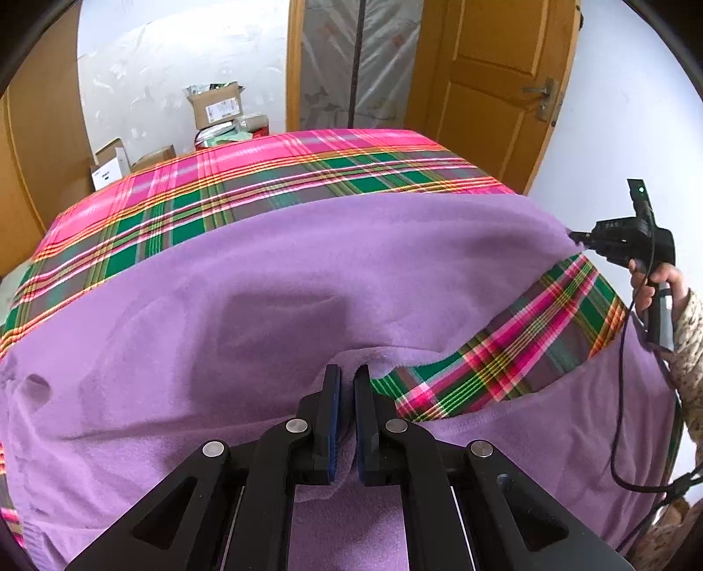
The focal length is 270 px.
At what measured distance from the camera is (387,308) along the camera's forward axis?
17.5 centimetres

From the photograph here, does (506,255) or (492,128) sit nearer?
(506,255)

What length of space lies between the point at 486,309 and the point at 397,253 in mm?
83

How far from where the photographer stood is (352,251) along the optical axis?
0.680ft

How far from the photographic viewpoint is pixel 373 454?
0.07 m

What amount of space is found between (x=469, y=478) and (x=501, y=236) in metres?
0.25

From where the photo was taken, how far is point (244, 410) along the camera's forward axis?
12.5cm

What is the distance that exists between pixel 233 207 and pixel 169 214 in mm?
80

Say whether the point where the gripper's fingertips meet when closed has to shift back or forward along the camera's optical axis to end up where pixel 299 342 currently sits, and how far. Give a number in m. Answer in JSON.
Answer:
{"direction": "forward", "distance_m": 0.024}

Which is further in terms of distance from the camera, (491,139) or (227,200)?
(491,139)

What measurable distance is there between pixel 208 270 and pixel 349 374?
0.447 feet

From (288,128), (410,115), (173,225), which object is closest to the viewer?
(173,225)

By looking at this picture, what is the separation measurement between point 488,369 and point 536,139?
3.452ft

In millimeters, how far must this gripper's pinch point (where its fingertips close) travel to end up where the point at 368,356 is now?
17

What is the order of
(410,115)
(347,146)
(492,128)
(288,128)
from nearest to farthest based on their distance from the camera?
(347,146) < (492,128) < (288,128) < (410,115)

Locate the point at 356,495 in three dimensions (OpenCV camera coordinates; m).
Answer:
(0.003, 0.092, 0.105)

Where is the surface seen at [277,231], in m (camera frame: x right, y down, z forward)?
(-0.061, -0.059, 0.215)

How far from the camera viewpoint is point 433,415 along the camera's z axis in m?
0.14

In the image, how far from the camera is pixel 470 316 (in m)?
0.18

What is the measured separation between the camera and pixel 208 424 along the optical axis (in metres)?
0.12

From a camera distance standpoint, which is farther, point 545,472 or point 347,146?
point 347,146

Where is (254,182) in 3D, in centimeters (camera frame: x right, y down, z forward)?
(-11.6, -14.3, 28.8)

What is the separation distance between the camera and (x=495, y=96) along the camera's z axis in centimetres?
79.4

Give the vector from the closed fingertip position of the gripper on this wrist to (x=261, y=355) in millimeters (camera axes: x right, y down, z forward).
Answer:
(-51, -4, 17)

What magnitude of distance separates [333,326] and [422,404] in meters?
0.07

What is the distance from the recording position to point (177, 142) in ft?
2.83

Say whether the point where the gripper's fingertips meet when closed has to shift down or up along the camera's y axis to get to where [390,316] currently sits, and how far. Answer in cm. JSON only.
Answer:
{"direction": "up", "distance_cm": 2.5}
